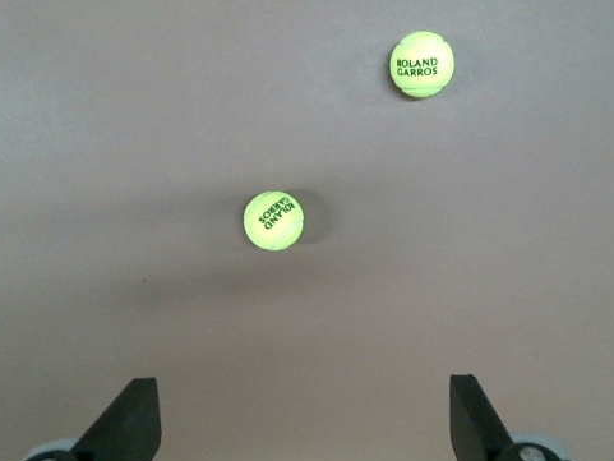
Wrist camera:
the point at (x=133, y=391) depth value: 152 mm
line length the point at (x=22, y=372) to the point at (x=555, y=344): 693 mm
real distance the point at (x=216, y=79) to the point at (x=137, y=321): 319 mm
